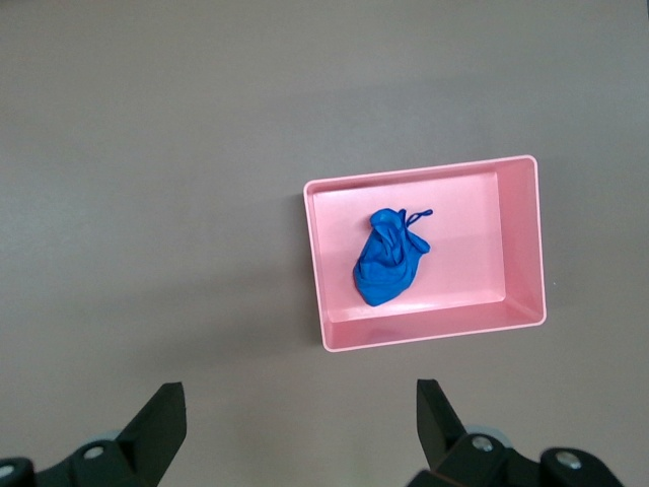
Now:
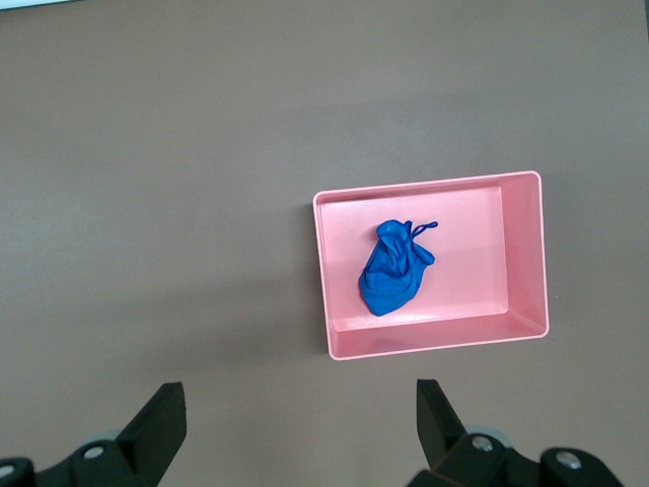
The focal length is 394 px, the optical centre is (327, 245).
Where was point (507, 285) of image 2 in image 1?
[504, 273]
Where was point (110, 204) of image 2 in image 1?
[98, 198]
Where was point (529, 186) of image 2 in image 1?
[525, 171]
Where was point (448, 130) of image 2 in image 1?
[442, 115]
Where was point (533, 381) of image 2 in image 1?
[531, 369]
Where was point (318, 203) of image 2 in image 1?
[310, 193]
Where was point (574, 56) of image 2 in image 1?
[571, 36]
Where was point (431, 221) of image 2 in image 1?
[426, 209]
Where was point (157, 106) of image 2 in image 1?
[143, 96]
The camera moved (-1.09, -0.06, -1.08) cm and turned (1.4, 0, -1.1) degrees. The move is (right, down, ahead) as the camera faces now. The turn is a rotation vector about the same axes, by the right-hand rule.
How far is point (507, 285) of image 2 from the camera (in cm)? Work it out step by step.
Match in image 1: (504, 273)
Lens distortion: small
With the camera's turn undone = (504, 273) rotated by (-1.4, 0, 1.1) degrees = (504, 286)
Parallax in x = 504 - 507 = -3 px, too small to triangulate
Depth by eye ≈ 64.8 cm
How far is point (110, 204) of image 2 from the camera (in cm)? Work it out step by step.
Match in image 1: (98, 198)
Lens distortion: small
With the camera's turn undone = (98, 198) rotated by (-1.4, 0, 1.1) degrees = (99, 203)
Parallax in x = 99 - 110 = -11 px
Pixels from centre = 99 - 327 = -228 px
Depth = (focal length * move right - pixels from centre * move ahead) / parallax = (394 * (-1.09) - (-228) * (-1.08)) / (-11) = (-429.46 - 246.24) / (-11) = -675.7 / (-11) = 61.4 cm
